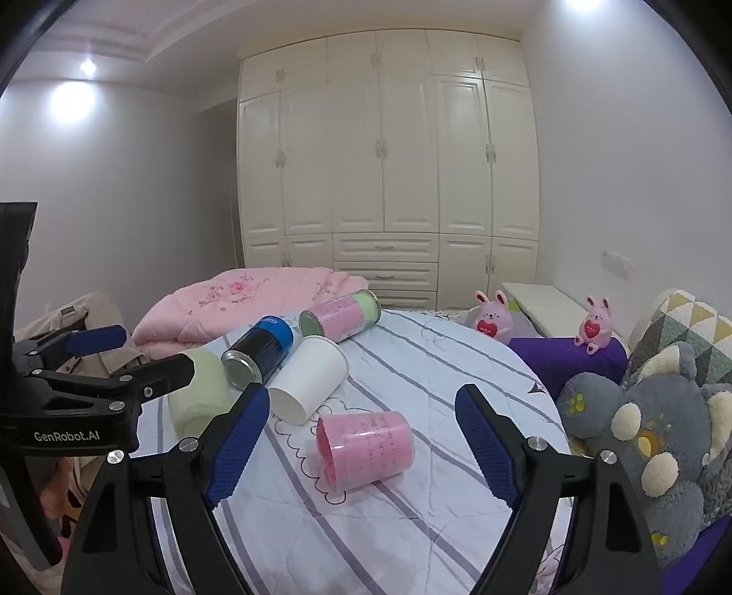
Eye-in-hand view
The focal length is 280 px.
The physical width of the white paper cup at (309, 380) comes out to 0.061 metres.
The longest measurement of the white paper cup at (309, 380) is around 0.106 metres.
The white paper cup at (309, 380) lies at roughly 0.284 metres from the camera.
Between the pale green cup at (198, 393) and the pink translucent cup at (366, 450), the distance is 0.166 metres.
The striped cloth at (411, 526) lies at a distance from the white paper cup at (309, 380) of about 0.175 metres.
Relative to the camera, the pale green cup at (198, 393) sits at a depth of 0.232 metres.
